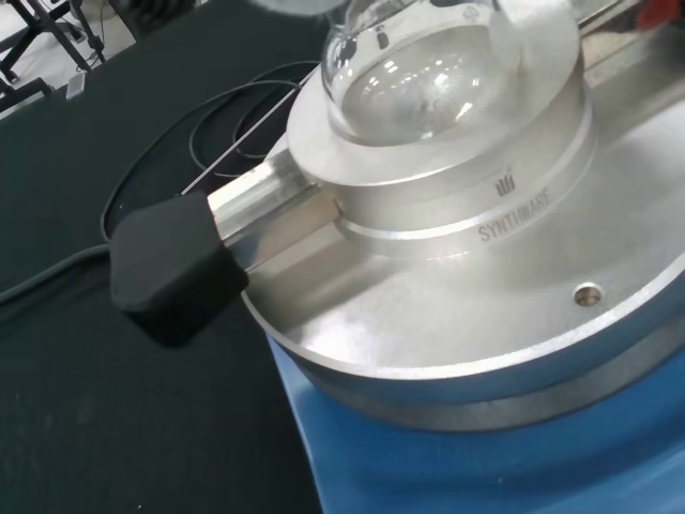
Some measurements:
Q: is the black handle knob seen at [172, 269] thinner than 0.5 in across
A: No
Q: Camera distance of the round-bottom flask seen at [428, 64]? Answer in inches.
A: Approximately 6.3 in.
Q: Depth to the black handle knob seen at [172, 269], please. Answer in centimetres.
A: 16.2 cm from the camera.
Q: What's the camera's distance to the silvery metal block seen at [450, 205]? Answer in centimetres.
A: The silvery metal block seen at [450, 205] sits about 15.0 cm away.
